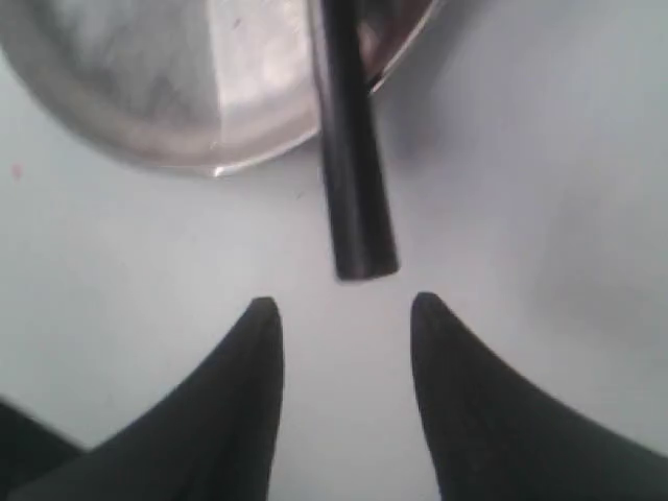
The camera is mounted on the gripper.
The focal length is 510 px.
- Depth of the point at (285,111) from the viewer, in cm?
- ~21.5 cm
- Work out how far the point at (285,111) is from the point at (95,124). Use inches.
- ~3.9 in
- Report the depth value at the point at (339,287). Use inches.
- ~8.7 in
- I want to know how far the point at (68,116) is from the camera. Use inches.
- ~9.9 in
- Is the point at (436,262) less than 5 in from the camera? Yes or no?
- no
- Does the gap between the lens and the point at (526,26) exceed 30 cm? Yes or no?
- no
